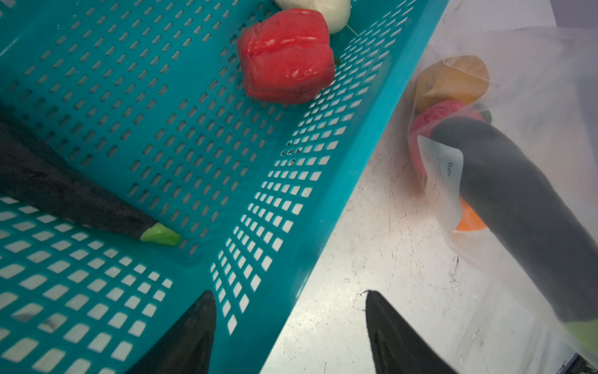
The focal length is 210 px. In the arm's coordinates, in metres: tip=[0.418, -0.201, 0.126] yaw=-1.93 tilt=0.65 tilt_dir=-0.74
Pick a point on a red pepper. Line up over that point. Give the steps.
Red pepper: pixel (285, 51)
Where the gripper would land: (290, 303)
Error right in the image ≈ 0.007 m, ignoring height (the point only appears left of the landing spot because of the viewpoint)
Error up in the image ≈ 0.149 m
Image right, in the arm's axes = (cos(yaw), sin(yaw)) = (cos(-1.93), sin(-1.93)) = (-0.352, -0.936)
Image up, in the arm's axes = (-sin(yaw), cos(yaw)) = (0.936, -0.352)
Move = error right × image right + error up × image up = 0.007 × (-0.352, -0.936) + 0.149 × (0.936, -0.352) = (0.137, -0.059) m
New position = tip + move = (0.418, -0.201) + (0.137, -0.059) = (0.555, -0.260) m
Distance to move = √(0.137² + (-0.059)²) = 0.149 m
Lined up to begin with (within 0.02 m)? 0.149 ≥ 0.02, so no
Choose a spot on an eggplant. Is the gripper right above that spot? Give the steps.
Eggplant: pixel (67, 195)
Where the gripper would land: (290, 303)
Error right in the image ≈ -0.127 m
Error up in the image ≈ 0.048 m
Image right, in the arm's axes = (cos(yaw), sin(yaw)) = (cos(-1.93), sin(-1.93)) = (-0.352, -0.936)
Image up, in the arm's axes = (-sin(yaw), cos(yaw)) = (0.936, -0.352)
Move = error right × image right + error up × image up = -0.127 × (-0.352, -0.936) + 0.048 × (0.936, -0.352) = (0.090, 0.102) m
New position = tip + move = (0.418, -0.201) + (0.090, 0.102) = (0.508, -0.099) m
Distance to move = √(0.090² + 0.102²) = 0.136 m
Lined up (within 0.02 m)? 0.136 ≥ 0.02, so no
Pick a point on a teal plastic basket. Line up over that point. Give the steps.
Teal plastic basket: pixel (121, 77)
Where the gripper would land: (290, 303)
Error right in the image ≈ -0.116 m
Error up in the image ≈ 0.140 m
Image right, in the arm's axes = (cos(yaw), sin(yaw)) = (cos(-1.93), sin(-1.93)) = (-0.352, -0.936)
Image up, in the arm's axes = (-sin(yaw), cos(yaw)) = (0.936, -0.352)
Move = error right × image right + error up × image up = -0.116 × (-0.352, -0.936) + 0.140 × (0.936, -0.352) = (0.172, 0.059) m
New position = tip + move = (0.418, -0.201) + (0.172, 0.059) = (0.590, -0.142) m
Distance to move = √(0.172² + 0.059²) = 0.182 m
Lined up to begin with (within 0.02 m)? 0.182 ≥ 0.02, so no
